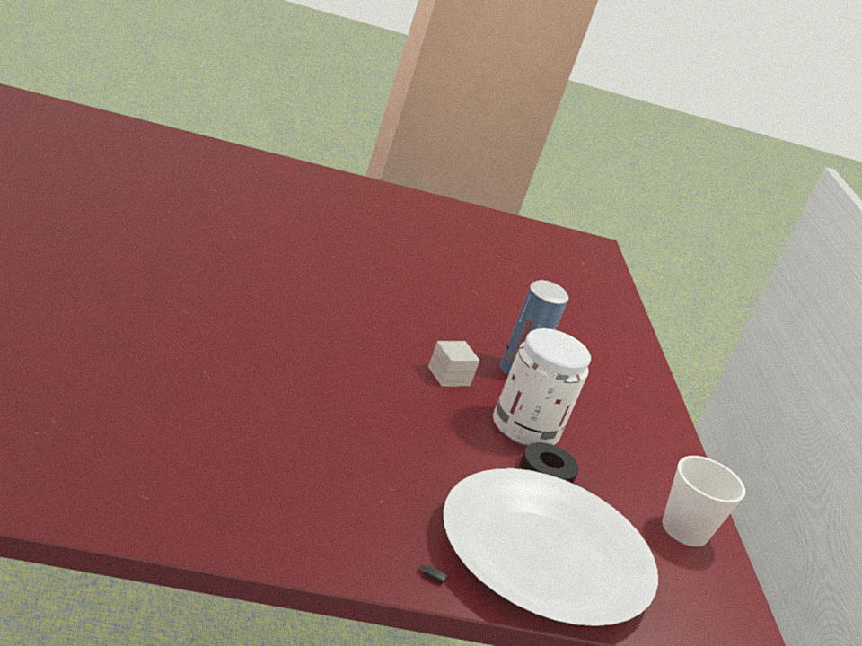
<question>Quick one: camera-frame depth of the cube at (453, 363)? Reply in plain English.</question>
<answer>Estimated at 157 cm.</answer>
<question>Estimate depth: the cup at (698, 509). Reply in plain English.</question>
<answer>141 cm from the camera.</answer>
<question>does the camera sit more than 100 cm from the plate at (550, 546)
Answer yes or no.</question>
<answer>Yes.</answer>
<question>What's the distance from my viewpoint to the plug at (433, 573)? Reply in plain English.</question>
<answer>About 125 cm from the camera.</answer>
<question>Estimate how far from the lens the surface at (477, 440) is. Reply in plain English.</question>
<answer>150 cm or so.</answer>
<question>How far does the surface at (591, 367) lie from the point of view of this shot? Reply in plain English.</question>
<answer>About 175 cm from the camera.</answer>
